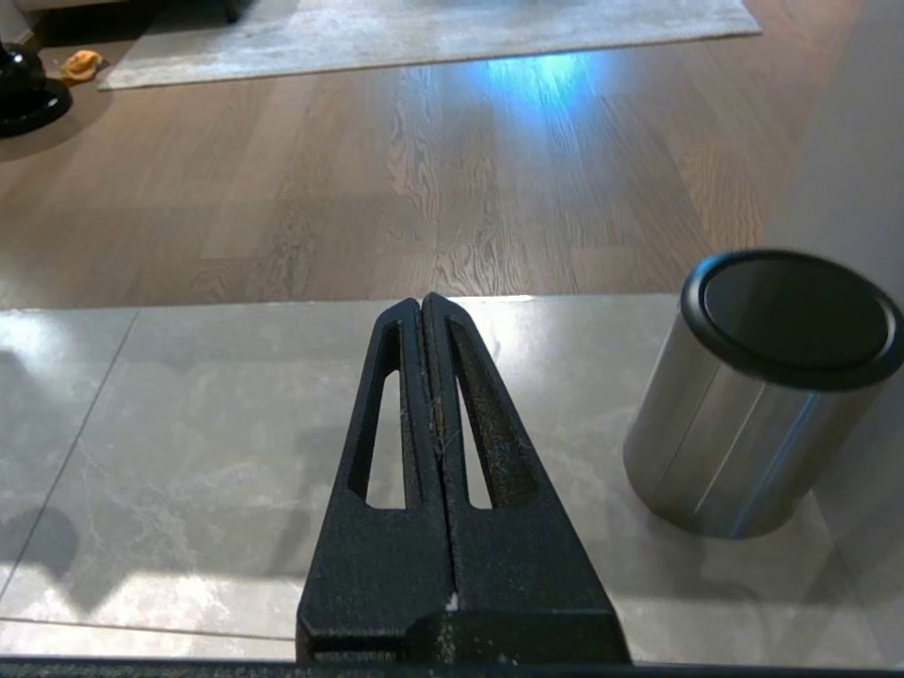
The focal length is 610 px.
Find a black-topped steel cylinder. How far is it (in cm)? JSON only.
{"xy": [787, 342], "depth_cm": 60.0}
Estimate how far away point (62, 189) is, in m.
1.498
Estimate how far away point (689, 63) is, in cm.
155.1
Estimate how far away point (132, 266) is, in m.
1.261
